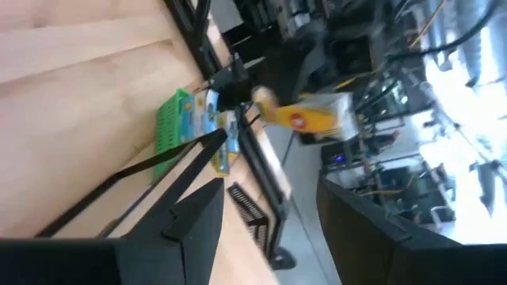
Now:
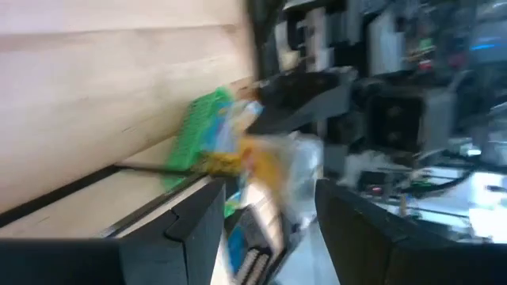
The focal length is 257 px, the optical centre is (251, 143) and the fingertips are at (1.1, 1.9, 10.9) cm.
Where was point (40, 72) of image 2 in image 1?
[27, 111]
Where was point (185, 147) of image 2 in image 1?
[169, 143]
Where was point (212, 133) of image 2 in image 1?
[187, 125]
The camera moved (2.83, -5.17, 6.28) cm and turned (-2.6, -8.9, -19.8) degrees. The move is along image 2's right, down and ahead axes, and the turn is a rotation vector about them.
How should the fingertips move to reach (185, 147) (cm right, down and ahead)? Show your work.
Same point in image 1: (169, 143)
Lens distortion: small
With the camera's turn undone = (169, 143) rotated by (2.6, 8.9, 19.8) degrees = (217, 112)
Shift in y = 112 − 147 = -35 px
Pixels from centre = 112 − 143 = -31 px
Depth = (focal length × move down − pixels from centre × move ahead) ÷ shift = (257 × (-5.17) − (-31) × 6.28) ÷ (-35) = (-1328.69 − (-194.68)) ÷ (-35) = -1134.01 ÷ (-35) = 32.4 cm
Right of the camera = (x − centre x) × depth ÷ focal length = (185 − 251) × 32.4 ÷ 257 = -8.3 cm
Down from the camera = (y − centre y) × depth ÷ focal length = (147 − 143) × 32.4 ÷ 257 = 0.5 cm
From the fingertips = (right, down, depth) − fingertips = (-8.3, 0.5, 32.4) − (1.1, 1.9, 10.9) = (-9.4, -1.4, 21.5) cm
Would the fingertips close on that exact spot? no
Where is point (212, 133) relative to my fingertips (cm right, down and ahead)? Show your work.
Same point in image 1: (187, 125)
Lens distortion: small
With the camera's turn undone = (187, 125) rotated by (2.6, 8.9, 19.8) degrees = (239, 100)
Shift in y = 100 − 133 = -33 px
Pixels from centre = 100 − 143 = -43 px
Depth = (focal length × move down − pixels from centre × move ahead) ÷ shift = (257 × (-5.17) − (-43) × 6.28) ÷ (-33) = (-1328.69 − (-270.04)) ÷ (-33) = -1058.65 ÷ (-33) = 32.1 cm
Right of the camera = (x − centre x) × depth ÷ focal length = (212 − 251) × 32.1 ÷ 257 = -4.9 cm
Down from the camera = (y − centre y) × depth ÷ focal length = (133 − 143) × 32.1 ÷ 257 = -1.2 cm
From the fingertips = (right, down, depth) − fingertips = (-4.9, -1.2, 32.1) − (1.1, 1.9, 10.9) = (-6.0, -3.1, 21.2) cm
Would the fingertips close on that exact spot? no
